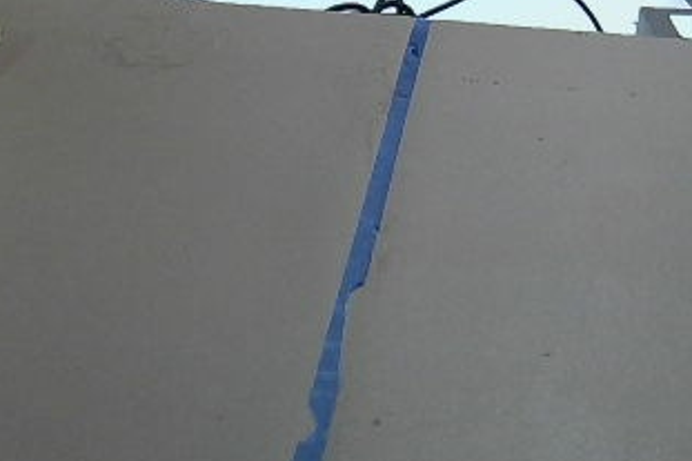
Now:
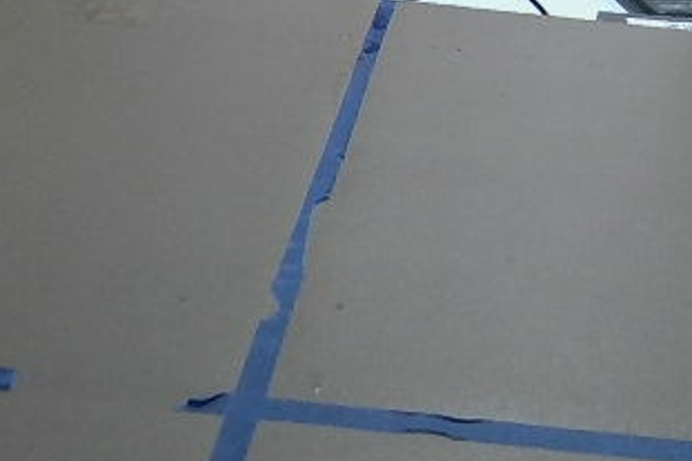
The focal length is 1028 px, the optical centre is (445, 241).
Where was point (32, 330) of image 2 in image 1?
out of view
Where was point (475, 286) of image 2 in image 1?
[512, 390]
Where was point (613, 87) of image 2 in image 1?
[655, 124]
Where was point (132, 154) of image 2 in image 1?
[166, 237]
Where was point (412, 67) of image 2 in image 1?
[448, 109]
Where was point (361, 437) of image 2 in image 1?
out of view
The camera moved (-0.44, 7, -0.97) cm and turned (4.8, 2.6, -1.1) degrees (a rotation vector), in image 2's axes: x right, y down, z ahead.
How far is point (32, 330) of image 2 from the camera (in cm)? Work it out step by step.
Same point in image 1: out of view, so can't triangulate
Depth by eye ~ 33.7 cm
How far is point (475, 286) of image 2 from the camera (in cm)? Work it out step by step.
Same point in image 1: (512, 390)
Lens distortion: small
Corrected for the turn = (512, 390) rotated by (-4.8, -2.6, 1.1) degrees = (462, 480)
Parallax in y = 480 - 286 = 194 px
Pixels from centre = 480 - 241 = 239 px
Depth = (focal length * move down - pixels from centre * move ahead) / parallax = (1028 * 7 - 239 * (-0.97)) / 194 = (7196 - (-231.83)) / 194 = 7427.83 / 194 = 38.3 cm
